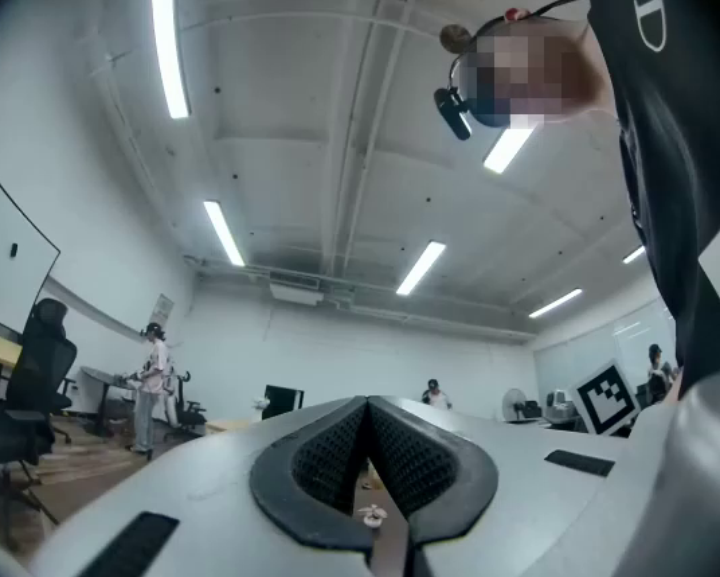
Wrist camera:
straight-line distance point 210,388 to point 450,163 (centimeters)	520.0
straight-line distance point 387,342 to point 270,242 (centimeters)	300.5
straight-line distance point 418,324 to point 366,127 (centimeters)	376.9
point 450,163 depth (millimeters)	2170
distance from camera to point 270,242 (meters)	3.524
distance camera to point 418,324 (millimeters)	4368
